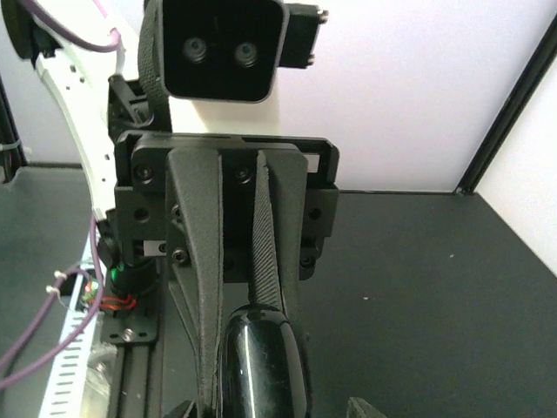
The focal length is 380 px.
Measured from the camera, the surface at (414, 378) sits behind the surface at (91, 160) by 97 mm.
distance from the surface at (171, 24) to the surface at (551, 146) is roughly 858 mm
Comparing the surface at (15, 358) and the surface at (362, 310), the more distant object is the surface at (362, 310).
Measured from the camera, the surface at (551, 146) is 757 mm away.
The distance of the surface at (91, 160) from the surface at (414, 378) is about 492 mm.
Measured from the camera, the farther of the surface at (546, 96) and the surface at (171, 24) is the surface at (546, 96).
